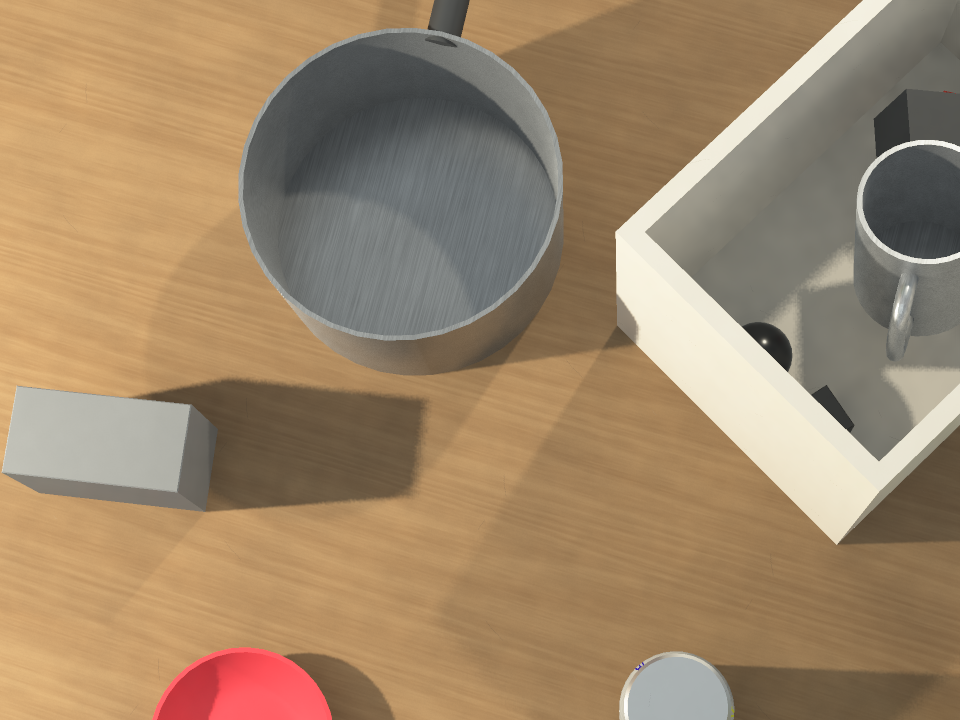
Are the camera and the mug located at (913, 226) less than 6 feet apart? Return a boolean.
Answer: True
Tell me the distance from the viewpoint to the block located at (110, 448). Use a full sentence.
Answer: In camera coordinates, the block located at (110, 448) has a depth of 4.1 feet.
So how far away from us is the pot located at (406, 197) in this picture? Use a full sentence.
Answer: Looking through the camera, the pot located at (406, 197) is about 4.4 feet away.
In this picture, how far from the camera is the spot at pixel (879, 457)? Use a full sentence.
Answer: The range from the camera to the spot at pixel (879, 457) is 4.2 feet.
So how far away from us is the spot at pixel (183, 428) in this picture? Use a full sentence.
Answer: The spot at pixel (183, 428) sits 4.1 feet from the camera.
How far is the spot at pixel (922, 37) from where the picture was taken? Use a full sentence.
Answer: Relative to the camera, the spot at pixel (922, 37) sits at a depth of 4.2 feet.
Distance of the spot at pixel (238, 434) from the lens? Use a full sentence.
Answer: The camera is separated from the spot at pixel (238, 434) by 4.3 feet.
